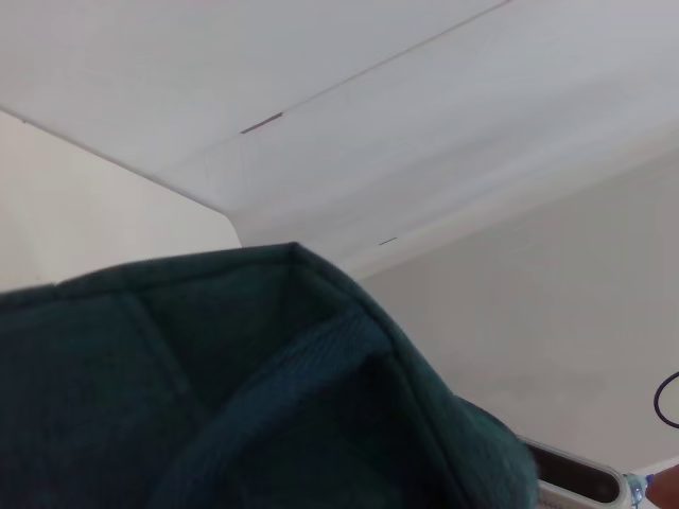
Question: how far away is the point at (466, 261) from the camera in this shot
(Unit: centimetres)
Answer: 167 cm

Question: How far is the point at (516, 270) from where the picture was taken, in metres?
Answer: 1.64 m

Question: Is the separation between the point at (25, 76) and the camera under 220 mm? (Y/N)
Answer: N

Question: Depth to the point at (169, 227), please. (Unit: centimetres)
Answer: 63 cm

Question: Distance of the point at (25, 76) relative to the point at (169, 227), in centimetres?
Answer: 23 cm

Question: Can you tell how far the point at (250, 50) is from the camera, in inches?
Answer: 19 in

